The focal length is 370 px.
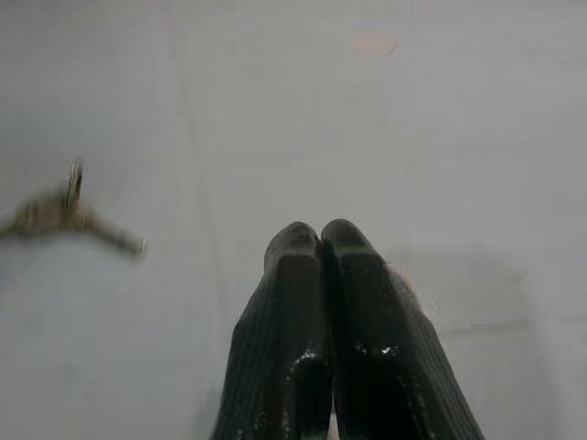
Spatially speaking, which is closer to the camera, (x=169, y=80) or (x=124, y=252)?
(x=124, y=252)

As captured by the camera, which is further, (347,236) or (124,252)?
(124,252)

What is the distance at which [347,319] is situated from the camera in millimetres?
64

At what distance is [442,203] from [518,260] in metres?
0.045

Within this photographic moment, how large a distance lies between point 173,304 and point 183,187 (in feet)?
0.239

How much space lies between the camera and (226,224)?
0.177 meters

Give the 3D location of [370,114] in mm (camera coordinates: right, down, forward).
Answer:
(53, -72, 261)

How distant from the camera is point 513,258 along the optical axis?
0.165 meters

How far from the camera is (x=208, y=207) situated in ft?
0.606

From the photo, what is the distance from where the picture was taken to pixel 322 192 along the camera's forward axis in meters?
0.196

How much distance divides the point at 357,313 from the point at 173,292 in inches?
4.11

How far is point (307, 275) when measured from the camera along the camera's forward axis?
6.8 cm

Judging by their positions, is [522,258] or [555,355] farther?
[522,258]

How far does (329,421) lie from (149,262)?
11.7 cm

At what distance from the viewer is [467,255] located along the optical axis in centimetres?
16.6

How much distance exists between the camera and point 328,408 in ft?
0.203

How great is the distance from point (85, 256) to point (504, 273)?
181mm

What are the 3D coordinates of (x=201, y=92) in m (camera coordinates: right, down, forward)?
(-0.070, -0.094, 0.280)

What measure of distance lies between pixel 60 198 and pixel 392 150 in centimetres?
18.4

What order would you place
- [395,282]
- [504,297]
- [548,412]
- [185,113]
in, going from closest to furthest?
1. [395,282]
2. [548,412]
3. [504,297]
4. [185,113]

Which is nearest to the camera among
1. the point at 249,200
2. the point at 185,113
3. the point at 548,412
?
the point at 548,412

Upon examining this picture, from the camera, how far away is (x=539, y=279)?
15.8 cm

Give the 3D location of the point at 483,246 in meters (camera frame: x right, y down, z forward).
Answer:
(0.087, 0.014, 0.170)
